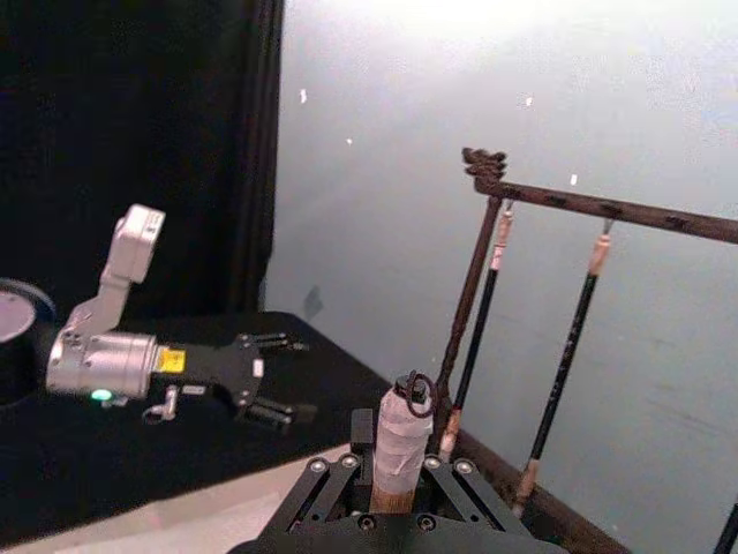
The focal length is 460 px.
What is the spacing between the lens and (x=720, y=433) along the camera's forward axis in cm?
41.0

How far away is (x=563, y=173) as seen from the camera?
0.52 metres

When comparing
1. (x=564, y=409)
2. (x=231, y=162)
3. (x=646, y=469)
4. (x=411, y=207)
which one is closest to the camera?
(x=646, y=469)

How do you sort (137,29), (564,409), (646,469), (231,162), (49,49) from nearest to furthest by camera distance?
1. (646,469)
2. (564,409)
3. (49,49)
4. (137,29)
5. (231,162)

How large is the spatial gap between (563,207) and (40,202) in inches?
36.52

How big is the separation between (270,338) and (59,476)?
0.797 ft

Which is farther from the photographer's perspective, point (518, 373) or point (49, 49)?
point (49, 49)

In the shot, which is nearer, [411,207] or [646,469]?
[646,469]

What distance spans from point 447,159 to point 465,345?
265mm

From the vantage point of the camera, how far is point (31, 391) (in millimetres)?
371

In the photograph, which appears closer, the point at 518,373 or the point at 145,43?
the point at 518,373

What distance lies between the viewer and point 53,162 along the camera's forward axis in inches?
33.49

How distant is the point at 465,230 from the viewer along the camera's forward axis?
0.63 metres

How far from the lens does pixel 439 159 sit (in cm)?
66.2

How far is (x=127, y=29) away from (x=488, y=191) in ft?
2.71

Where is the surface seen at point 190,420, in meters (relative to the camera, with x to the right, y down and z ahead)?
(-0.218, 0.178, 0.562)

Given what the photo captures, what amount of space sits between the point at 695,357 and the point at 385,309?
0.44 metres

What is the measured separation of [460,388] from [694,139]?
0.32 metres

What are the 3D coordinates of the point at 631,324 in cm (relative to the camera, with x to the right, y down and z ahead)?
(27.3, 4.9, 46.6)

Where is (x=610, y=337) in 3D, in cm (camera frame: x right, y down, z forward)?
(26.1, 6.4, 48.2)

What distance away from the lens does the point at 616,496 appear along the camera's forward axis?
0.48 meters

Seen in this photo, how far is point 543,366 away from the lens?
1.788 ft

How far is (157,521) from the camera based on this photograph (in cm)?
40.8
